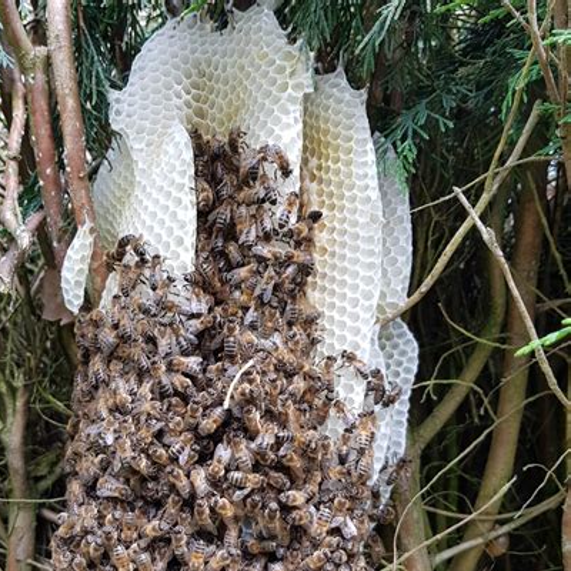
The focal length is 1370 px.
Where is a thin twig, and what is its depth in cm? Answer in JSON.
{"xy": [468, 220], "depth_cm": 58.6}
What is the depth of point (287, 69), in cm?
60.0
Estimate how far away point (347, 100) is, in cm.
61.9
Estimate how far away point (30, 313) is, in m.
0.750
